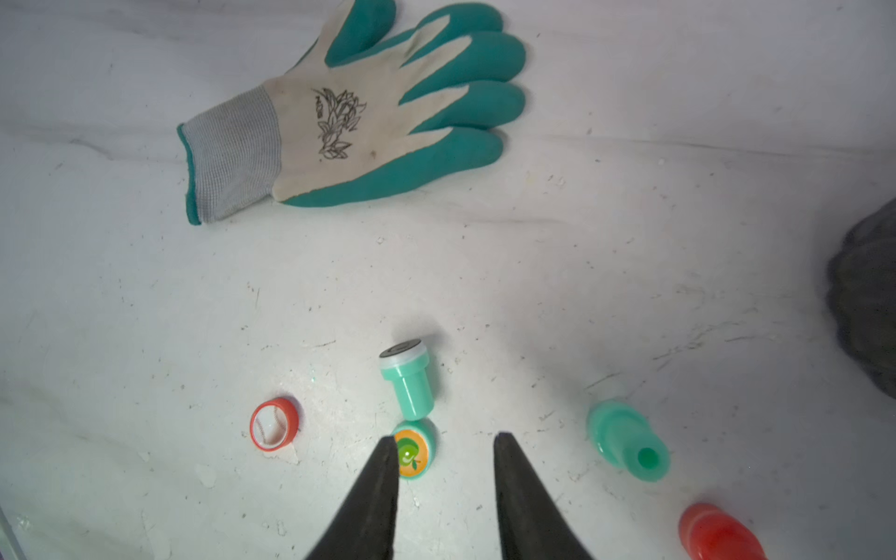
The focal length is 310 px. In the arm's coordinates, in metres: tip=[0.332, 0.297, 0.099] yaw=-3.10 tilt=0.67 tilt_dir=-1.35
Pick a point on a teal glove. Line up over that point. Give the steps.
Teal glove: at (374, 119)
Spot straight below the gripper: (465, 402)
Offset right in the picture ≈ -0.054 m
Offset up in the picture ≈ 0.154 m
Picture right, in the arm's axes = (cos(yaw), sin(yaw)) = (cos(-3.10), sin(-3.10)) = (-0.999, -0.042)
Picture up, in the arm's axes = (-sin(yaw), cos(yaw)) = (0.042, -0.999)
Move = offset right × picture right + offset up × picture up = -0.054 × (-0.999, -0.042) + 0.154 × (0.042, -0.999) = (0.060, -0.152) m
New position = tip + move = (0.332, 0.297) + (0.060, -0.152) = (0.392, 0.145) m
Length of the move = √(0.060² + (-0.152)²) = 0.163 m
Lined up already (within 0.02 m)? 0.163 ≥ 0.02, so no
